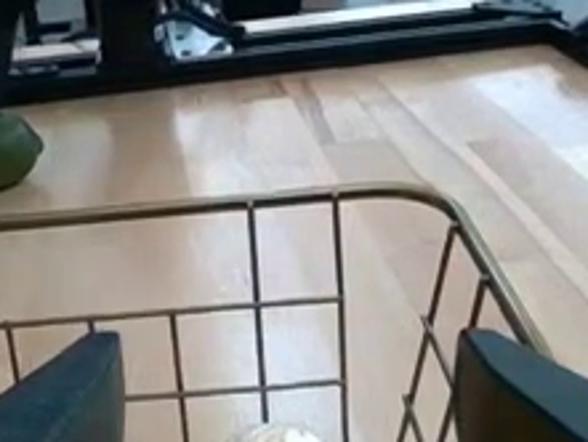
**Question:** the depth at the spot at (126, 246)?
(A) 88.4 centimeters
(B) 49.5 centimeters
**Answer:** B

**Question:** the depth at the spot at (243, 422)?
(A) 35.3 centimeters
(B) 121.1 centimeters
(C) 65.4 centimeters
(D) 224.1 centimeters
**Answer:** A

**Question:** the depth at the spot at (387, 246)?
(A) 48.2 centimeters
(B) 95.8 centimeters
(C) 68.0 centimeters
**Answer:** A

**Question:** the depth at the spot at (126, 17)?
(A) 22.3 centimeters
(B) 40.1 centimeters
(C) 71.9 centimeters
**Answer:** C

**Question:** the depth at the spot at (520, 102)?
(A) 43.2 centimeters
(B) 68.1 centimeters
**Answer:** B

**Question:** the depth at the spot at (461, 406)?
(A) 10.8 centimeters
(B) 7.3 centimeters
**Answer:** A

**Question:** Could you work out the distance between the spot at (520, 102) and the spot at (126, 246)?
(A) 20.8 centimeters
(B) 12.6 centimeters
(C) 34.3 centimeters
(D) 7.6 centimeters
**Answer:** C

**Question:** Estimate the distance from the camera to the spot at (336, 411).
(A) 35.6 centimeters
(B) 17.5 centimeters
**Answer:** A

